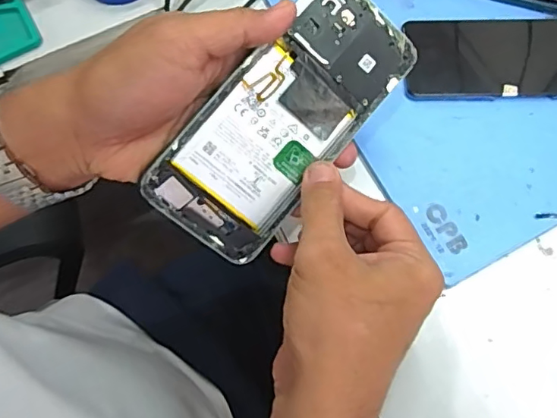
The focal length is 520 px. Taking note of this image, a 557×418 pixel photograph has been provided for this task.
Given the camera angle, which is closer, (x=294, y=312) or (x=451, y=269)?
(x=294, y=312)

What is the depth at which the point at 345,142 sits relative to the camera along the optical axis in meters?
0.301

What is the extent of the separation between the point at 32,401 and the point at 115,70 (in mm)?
184

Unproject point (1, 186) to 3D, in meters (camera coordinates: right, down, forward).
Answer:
(-0.141, -0.013, 0.288)

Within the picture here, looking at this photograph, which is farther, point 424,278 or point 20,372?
point 20,372

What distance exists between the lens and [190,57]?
0.244 meters

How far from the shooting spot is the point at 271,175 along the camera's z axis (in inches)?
11.76

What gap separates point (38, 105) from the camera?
0.853 ft

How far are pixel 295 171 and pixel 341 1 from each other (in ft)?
0.330

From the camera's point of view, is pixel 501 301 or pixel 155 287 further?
pixel 155 287

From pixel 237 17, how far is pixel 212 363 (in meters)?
0.362

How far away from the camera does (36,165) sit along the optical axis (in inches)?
11.18

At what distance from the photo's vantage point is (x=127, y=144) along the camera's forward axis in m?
0.276

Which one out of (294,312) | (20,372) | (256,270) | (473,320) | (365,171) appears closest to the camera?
(294,312)

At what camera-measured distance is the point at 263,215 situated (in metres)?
0.303

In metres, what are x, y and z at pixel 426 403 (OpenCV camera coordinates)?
(0.092, 0.119, 0.323)

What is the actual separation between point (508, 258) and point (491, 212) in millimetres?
33

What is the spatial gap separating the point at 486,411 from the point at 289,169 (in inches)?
7.53

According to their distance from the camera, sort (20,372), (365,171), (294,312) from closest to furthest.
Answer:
(294,312) < (20,372) < (365,171)

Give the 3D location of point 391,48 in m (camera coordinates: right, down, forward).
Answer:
(0.066, -0.094, 0.291)

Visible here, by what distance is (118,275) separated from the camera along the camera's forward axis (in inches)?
21.37

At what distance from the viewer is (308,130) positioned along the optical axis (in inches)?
11.60

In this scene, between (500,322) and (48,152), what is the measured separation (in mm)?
286
